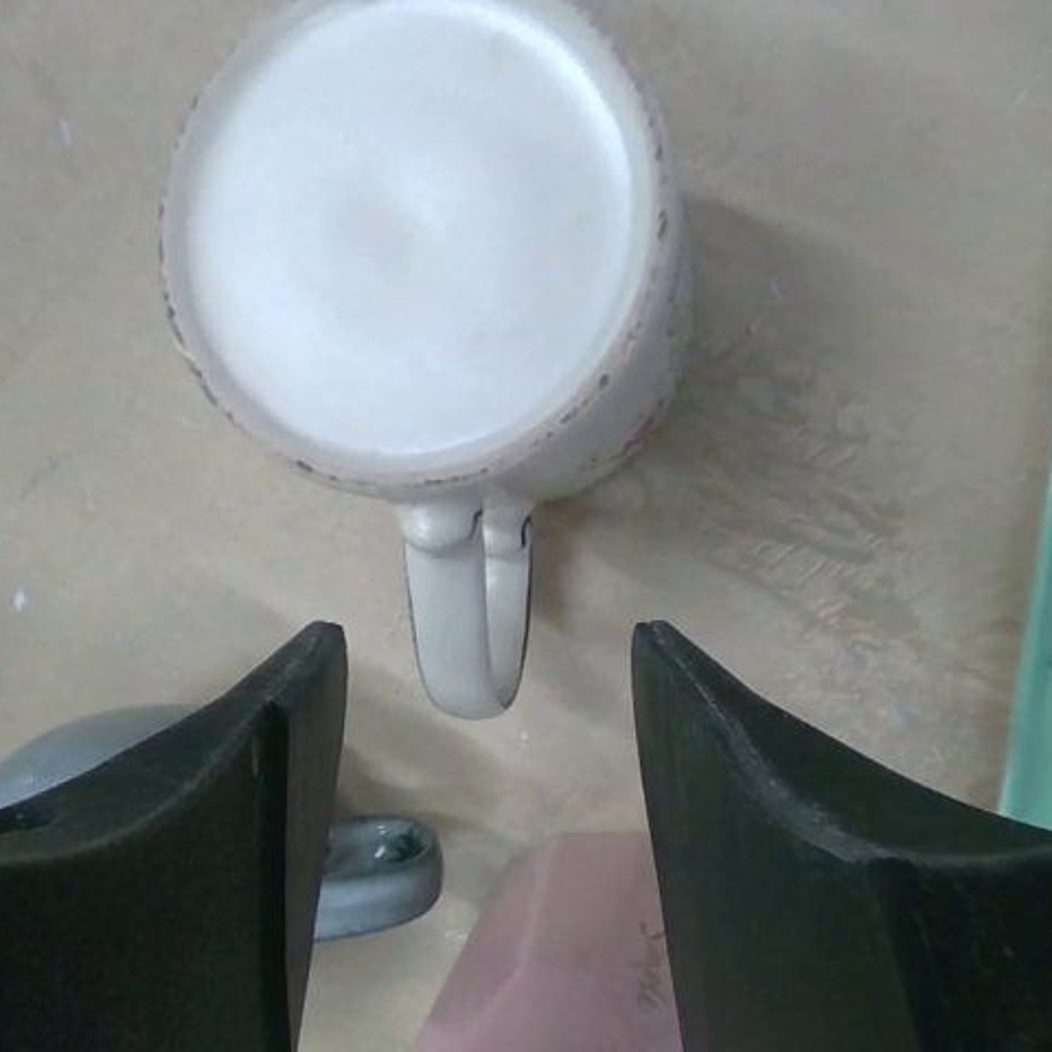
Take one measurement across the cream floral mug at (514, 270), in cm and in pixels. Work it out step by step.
Real size: about 8.8 cm
Endpoints: (270, 449), (667, 159)
Size in the image = sqrt((667 - 270)^2 + (449 - 159)^2) = 492 px
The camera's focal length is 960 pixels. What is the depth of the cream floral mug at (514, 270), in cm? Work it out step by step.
Distance = focal length * real size / size in the image = 960 * 8.8 / 492 = 17.2 cm
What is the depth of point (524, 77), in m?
0.168
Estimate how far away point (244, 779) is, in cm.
8.9
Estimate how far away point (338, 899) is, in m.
0.230
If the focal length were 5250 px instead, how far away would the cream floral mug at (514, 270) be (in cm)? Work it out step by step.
Distance = focal length * real size / size in the image = 5250 * 8.8 / 492 = 93.9 cm
